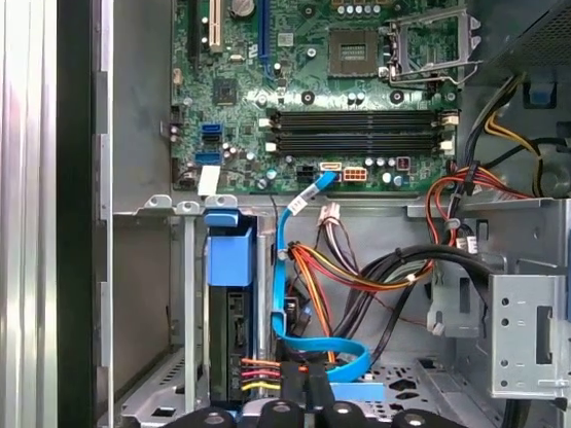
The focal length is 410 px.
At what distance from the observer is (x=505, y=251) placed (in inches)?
10.11

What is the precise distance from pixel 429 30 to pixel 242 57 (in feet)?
0.519

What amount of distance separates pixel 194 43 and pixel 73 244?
0.223 metres

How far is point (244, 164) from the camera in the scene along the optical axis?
0.352 m

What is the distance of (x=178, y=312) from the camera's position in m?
0.371

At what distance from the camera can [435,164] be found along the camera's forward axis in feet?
1.120

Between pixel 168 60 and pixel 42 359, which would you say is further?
pixel 42 359

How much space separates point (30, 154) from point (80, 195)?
9.51 inches

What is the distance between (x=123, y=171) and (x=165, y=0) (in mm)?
172

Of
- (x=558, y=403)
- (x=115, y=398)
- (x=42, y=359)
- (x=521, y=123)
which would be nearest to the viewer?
(x=558, y=403)

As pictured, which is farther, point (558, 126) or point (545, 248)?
point (558, 126)

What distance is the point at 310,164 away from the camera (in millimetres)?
349

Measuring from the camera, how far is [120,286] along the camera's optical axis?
267 millimetres

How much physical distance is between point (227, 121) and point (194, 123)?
0.029 metres

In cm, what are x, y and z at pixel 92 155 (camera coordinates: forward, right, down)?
(20.2, -9.8, -2.9)

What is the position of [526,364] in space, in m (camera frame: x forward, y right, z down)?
(0.197, 0.117, 0.073)

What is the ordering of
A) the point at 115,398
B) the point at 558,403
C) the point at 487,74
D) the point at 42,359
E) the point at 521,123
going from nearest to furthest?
1. the point at 558,403
2. the point at 115,398
3. the point at 487,74
4. the point at 521,123
5. the point at 42,359

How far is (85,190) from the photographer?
0.201 metres

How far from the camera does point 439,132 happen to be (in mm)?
331

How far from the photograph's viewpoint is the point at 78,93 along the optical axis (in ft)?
0.662

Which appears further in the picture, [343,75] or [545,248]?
[343,75]

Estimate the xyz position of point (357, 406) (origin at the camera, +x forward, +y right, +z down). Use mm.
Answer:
(109, 19, 52)

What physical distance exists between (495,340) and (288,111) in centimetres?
23.4
